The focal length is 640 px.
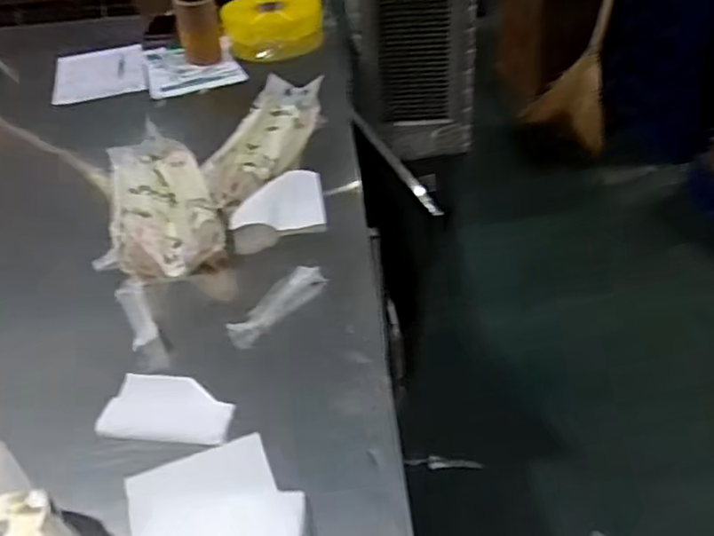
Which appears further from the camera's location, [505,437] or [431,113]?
[431,113]

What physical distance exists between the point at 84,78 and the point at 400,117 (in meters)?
0.903

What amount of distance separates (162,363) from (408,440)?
99.8 centimetres

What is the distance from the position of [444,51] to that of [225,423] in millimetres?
1405

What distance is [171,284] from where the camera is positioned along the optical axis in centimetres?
98.8

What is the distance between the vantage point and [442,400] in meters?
1.748

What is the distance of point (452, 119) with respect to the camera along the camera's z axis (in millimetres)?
2011

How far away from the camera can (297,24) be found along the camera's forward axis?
64.99 inches

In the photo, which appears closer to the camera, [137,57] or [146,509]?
[146,509]

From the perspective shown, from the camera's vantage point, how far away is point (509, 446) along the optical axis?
1.722m

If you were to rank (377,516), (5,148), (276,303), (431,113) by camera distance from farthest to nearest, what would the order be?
(431,113)
(5,148)
(276,303)
(377,516)

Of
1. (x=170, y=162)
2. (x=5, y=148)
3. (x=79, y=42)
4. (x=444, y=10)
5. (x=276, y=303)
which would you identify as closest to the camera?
(x=276, y=303)

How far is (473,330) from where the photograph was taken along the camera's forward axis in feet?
6.467

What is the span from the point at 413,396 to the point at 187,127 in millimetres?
912

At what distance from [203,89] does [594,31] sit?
5.811 feet

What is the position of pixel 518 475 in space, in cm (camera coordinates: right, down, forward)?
(42.3, 54.4, 168.9)

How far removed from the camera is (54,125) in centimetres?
155.3

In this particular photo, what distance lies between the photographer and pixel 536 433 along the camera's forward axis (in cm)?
177.4

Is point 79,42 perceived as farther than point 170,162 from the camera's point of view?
Yes

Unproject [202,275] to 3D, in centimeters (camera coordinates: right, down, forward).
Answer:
(-24.5, 1.2, 101.7)

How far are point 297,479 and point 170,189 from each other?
0.612 meters

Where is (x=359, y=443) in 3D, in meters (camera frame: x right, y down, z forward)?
(0.003, 0.203, 0.745)

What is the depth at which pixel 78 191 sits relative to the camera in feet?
4.936
